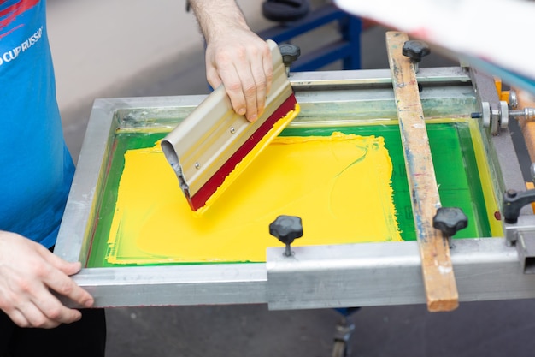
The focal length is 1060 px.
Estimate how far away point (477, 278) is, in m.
1.411
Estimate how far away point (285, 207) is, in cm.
159.0
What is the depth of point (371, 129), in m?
1.721
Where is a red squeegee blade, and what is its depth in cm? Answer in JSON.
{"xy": [239, 155], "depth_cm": 162.6}
